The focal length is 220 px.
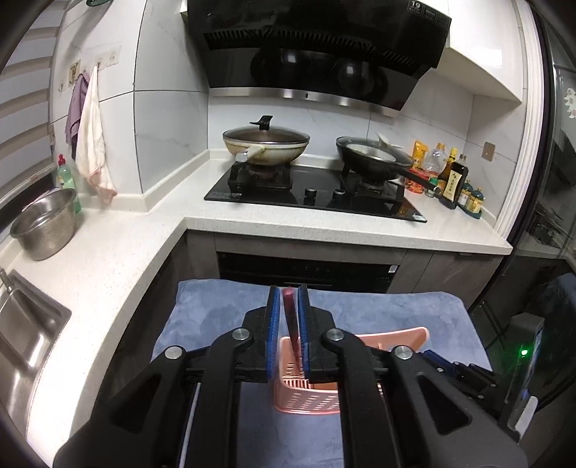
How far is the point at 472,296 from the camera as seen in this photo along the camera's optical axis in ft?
2.582

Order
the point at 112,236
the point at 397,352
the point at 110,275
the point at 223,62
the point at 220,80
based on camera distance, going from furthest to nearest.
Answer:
the point at 220,80 → the point at 223,62 → the point at 112,236 → the point at 110,275 → the point at 397,352

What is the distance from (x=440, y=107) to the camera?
2.744 ft

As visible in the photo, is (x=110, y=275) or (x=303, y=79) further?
(x=303, y=79)

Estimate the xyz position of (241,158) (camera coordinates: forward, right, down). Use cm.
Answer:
(47.0, -10.7, -16.9)

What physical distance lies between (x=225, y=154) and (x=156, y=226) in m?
0.651

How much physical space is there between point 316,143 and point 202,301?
2.907ft

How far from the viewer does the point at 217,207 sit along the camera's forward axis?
0.618 meters

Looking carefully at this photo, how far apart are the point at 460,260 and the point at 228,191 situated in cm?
88.8

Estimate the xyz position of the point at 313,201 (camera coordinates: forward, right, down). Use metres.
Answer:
(0.694, 0.079, -0.103)

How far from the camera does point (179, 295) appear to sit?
0.418 meters

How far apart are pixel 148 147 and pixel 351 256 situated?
2.260 ft

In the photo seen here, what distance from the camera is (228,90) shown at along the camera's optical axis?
2.677 ft

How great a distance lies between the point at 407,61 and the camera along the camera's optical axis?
0.552 metres

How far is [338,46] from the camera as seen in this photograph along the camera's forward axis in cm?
58.6

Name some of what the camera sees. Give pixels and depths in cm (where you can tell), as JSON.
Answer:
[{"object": "dark red chopstick", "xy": [291, 323]}, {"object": "L-shaped white counter", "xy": [107, 258], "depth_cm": 37.7}, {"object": "steel bowl", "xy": [42, 226]}]

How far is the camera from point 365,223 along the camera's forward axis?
24.54 inches

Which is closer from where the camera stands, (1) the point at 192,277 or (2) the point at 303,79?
(1) the point at 192,277
